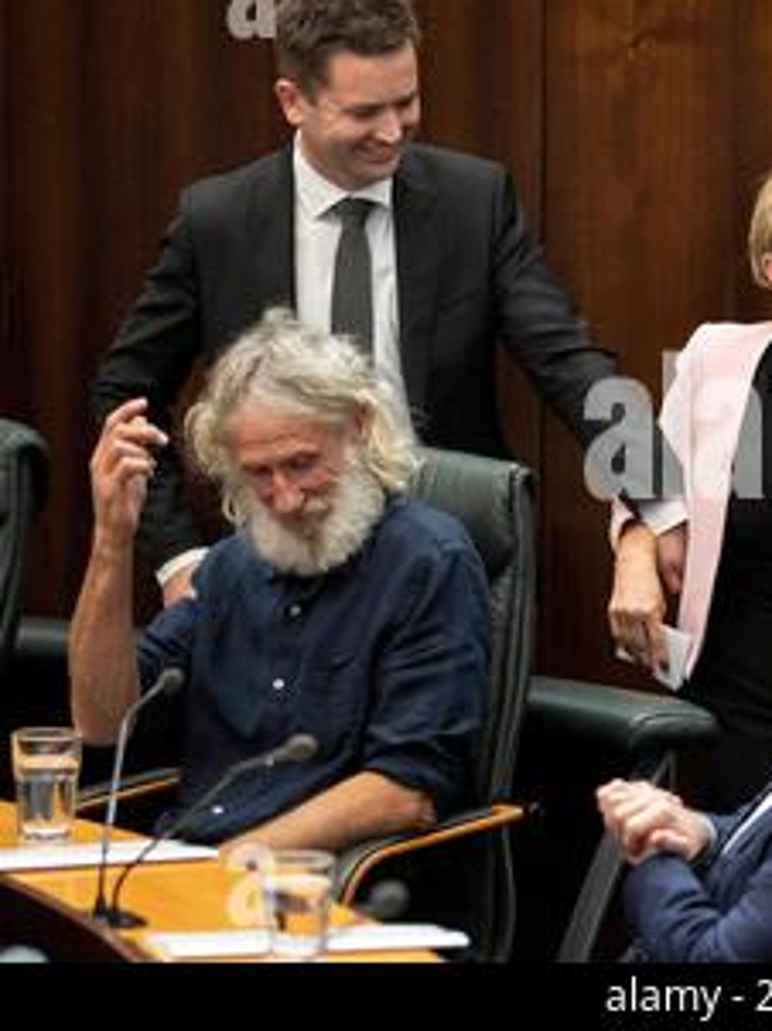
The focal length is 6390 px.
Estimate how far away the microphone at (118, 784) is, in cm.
671.9
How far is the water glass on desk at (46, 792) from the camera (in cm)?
756.6
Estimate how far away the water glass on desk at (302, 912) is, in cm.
641.0
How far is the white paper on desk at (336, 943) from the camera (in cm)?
648.4
